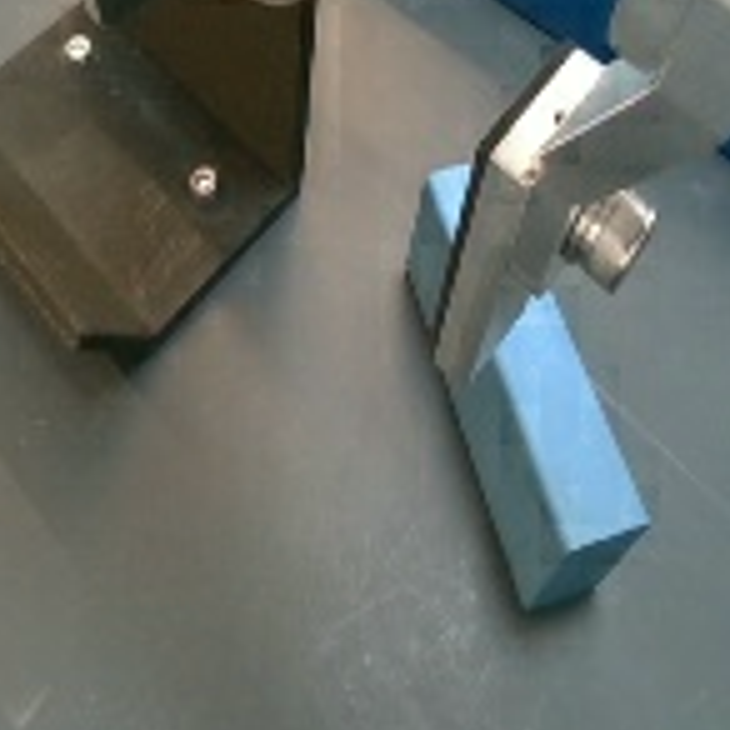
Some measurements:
**Question:** Tell which is farther away: the spot at pixel (357, 482) or the spot at pixel (572, 292).
**Answer:** The spot at pixel (572, 292)

**Question:** Is the spot at pixel (297, 692) less than 51 cm from the camera?
**Answer:** Yes

**Question:** Could you estimate how far the spot at pixel (537, 392) is from the camera? I need it in centimetres.
**Answer:** 23.3 cm

**Question:** Give me the range from the camera to the spot at pixel (597, 667). I need it in centimetres.
**Answer:** 24.7 cm

**Question:** Depth to the spot at pixel (217, 642), please. I need it in centimetres.
**Answer:** 23.2 cm

**Question:** 20 cm: is the spot at pixel (382, 22) farther than that from the camera?
**Answer:** Yes

**Question:** Q: distance between the spot at pixel (217, 642) and the spot at pixel (597, 667)? I need it in centimetres.
**Answer:** 11.2 cm

